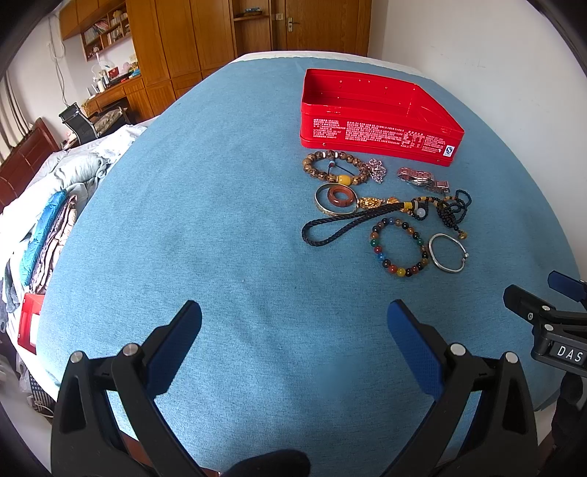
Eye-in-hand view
Seen from the camera, pixel (155,314) lies at a depth of 16 cm.
Between pixel (321,258) and pixel (379,131), the object deeper in the scene is pixel (379,131).
Comparing pixel (277,102) with pixel (316,198), the nearer to the camera is pixel (316,198).
Pixel (246,284) lies at roughly 18 cm from the camera.
